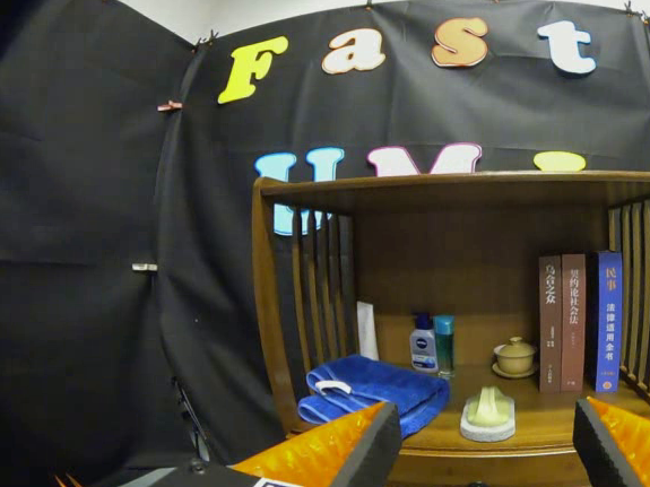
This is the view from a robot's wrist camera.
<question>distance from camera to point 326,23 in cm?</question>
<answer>Maybe 125.7 cm.</answer>
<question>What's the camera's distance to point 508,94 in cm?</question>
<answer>Depth: 98.9 cm.</answer>
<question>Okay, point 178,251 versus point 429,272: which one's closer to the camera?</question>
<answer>It looks like point 429,272 is nearer.</answer>
